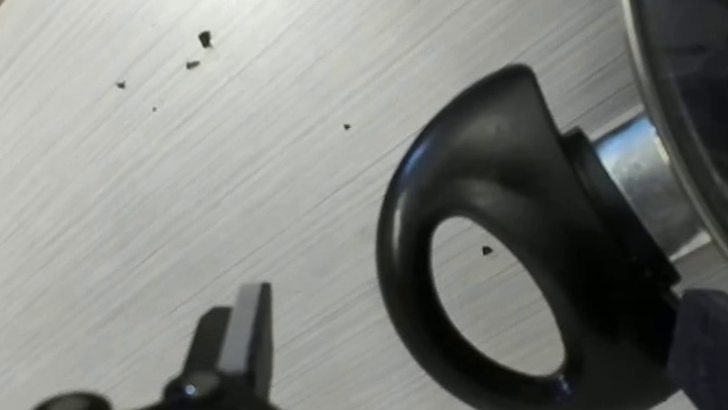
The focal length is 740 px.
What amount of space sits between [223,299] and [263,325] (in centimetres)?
17.9

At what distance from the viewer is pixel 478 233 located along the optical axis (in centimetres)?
27.6

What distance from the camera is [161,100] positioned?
287mm

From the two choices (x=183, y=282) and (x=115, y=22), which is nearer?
(x=115, y=22)

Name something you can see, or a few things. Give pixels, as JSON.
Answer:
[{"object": "handle", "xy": [407, 276]}]

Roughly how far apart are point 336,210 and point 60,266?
134mm

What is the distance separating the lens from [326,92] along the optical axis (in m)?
0.272

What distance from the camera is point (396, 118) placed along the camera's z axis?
0.885 ft

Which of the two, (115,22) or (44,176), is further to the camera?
(44,176)

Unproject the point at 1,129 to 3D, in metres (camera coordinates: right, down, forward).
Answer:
(-0.154, -0.032, 0.308)

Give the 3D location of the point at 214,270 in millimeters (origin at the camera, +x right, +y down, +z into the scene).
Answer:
(-63, 28, 308)

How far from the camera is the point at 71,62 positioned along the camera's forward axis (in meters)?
0.291

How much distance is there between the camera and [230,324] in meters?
0.135

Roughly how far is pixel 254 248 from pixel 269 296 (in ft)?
0.491

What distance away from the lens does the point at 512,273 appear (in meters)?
0.279

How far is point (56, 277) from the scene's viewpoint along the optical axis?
0.327 meters

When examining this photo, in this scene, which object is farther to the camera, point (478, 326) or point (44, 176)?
point (44, 176)

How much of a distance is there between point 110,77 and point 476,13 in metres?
0.143
